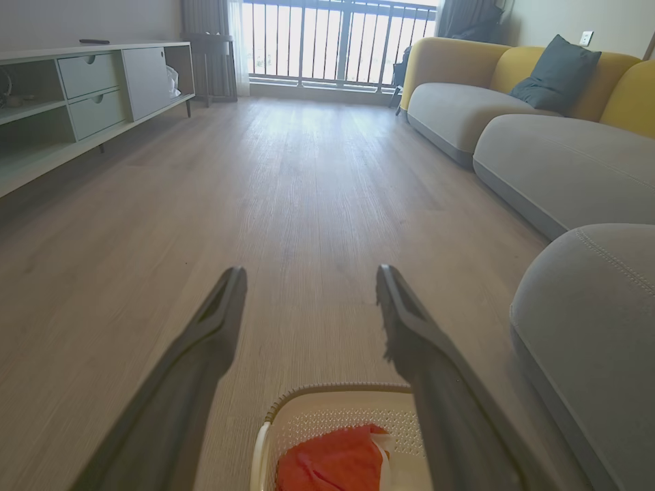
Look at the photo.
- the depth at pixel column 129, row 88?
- 1.50 m
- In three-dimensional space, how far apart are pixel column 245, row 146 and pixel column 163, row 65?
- 0.64 m
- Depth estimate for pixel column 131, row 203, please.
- 1.24 m
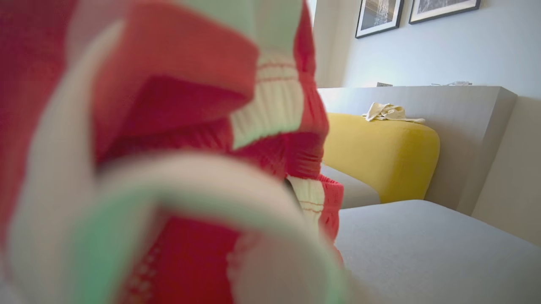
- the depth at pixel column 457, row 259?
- 0.46 m
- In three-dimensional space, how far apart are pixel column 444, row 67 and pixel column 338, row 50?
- 1.04 m
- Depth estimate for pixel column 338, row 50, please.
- 2.16 m
